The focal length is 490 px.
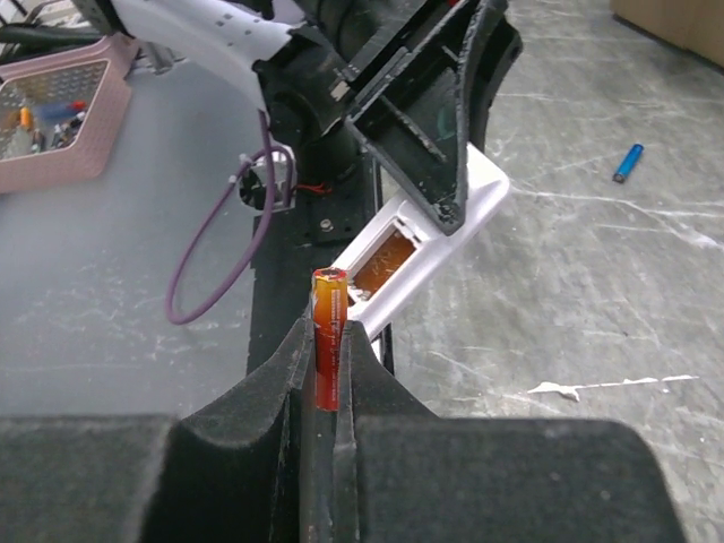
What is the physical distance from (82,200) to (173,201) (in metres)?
0.132

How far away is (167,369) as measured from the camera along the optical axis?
436 mm

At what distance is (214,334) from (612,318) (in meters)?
0.337

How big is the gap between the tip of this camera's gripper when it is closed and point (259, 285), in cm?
32.5

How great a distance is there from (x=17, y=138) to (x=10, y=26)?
18.5cm

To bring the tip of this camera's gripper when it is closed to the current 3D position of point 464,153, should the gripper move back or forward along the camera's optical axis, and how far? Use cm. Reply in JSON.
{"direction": "forward", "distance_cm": 10.3}

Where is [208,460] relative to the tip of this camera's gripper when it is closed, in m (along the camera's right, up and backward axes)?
(-0.003, 0.002, 0.108)

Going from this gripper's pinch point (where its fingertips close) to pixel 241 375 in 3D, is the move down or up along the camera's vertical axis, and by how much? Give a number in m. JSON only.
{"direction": "down", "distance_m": 0.071}

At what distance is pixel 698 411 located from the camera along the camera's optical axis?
1.125ft

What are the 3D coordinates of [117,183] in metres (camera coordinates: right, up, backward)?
(-0.298, 0.106, -0.585)

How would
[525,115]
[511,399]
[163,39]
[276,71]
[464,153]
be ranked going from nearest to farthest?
[464,153], [511,399], [276,71], [163,39], [525,115]

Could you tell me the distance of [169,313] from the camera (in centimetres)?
46.4

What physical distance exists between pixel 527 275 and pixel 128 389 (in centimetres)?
36.6

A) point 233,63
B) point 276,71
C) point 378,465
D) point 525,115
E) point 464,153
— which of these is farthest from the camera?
point 525,115

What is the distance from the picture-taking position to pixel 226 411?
0.080 meters

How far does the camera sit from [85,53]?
2.139 feet

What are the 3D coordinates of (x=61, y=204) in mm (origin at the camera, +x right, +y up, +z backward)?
(-369, 82, -588)

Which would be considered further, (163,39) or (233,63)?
(163,39)

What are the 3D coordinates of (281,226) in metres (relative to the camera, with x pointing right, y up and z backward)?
(-0.082, 0.045, -0.494)

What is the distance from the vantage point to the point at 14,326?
500mm

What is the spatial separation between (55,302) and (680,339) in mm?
576

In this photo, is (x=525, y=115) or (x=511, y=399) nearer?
(x=511, y=399)

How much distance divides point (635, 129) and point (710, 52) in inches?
4.43

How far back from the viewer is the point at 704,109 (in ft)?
1.567

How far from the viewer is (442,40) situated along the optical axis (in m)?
0.247

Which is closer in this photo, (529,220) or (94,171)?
(529,220)

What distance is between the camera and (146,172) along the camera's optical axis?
58.5cm
